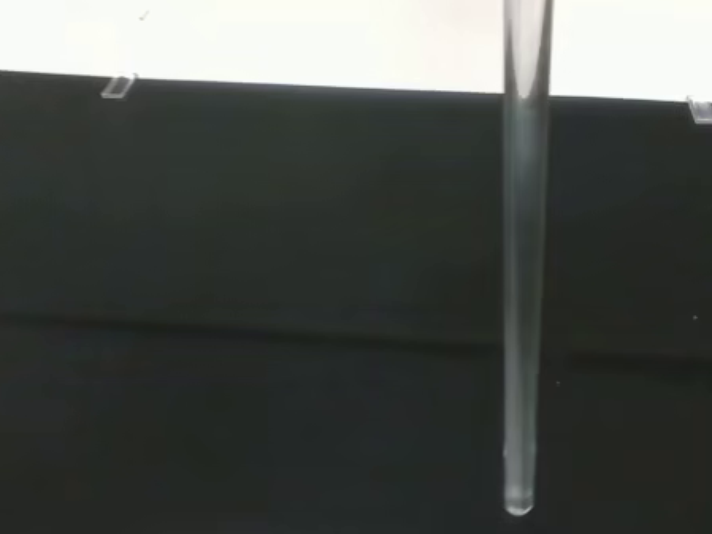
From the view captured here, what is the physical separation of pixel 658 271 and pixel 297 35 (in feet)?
7.461

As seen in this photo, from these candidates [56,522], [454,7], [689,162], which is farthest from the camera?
[454,7]

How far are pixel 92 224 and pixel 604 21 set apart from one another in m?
2.483

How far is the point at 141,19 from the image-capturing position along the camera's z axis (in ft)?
9.383

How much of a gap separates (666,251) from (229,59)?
7.026 ft

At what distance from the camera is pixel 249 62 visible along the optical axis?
2.622 m

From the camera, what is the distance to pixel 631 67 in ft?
8.564

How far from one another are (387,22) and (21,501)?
2517 mm

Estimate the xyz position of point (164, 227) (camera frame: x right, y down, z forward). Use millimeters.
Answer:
(-133, -27, 673)

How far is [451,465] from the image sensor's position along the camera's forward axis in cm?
49.2

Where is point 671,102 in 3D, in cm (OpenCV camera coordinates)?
(26.9, -14.1, 82.5)

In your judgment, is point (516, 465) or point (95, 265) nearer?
point (516, 465)

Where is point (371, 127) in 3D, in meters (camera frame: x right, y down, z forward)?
(0.013, -0.115, 0.792)

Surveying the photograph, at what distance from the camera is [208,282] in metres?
0.620

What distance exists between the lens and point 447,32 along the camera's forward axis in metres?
2.786

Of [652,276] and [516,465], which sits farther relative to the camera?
[652,276]

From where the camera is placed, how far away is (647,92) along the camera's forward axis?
8.155 feet

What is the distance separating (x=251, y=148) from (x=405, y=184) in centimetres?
13.2

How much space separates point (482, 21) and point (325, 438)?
8.229 feet

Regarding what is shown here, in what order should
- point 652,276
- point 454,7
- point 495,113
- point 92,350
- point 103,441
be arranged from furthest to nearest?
1. point 454,7
2. point 495,113
3. point 652,276
4. point 92,350
5. point 103,441

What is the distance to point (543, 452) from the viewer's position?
0.499m

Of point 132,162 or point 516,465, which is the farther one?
point 132,162

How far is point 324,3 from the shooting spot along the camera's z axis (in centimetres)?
296.8
